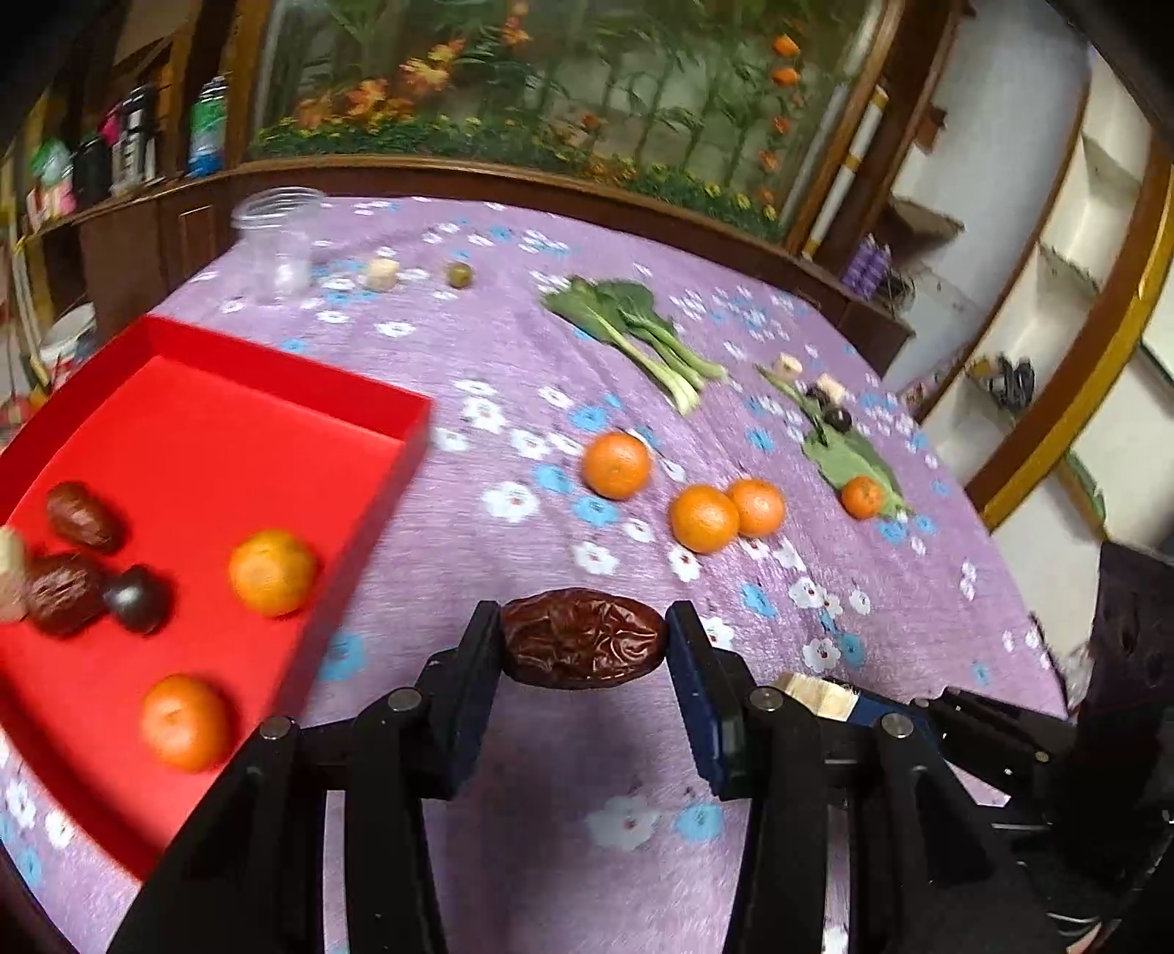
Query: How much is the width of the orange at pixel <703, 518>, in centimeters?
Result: About 3.5 cm.
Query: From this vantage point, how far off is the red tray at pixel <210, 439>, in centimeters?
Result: About 17.7 cm.
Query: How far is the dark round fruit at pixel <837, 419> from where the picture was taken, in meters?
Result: About 0.364 m.
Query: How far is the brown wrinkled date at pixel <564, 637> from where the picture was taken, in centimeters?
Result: About 10.6 cm.
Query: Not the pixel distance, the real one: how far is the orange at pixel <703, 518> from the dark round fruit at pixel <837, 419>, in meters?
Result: About 0.244 m.
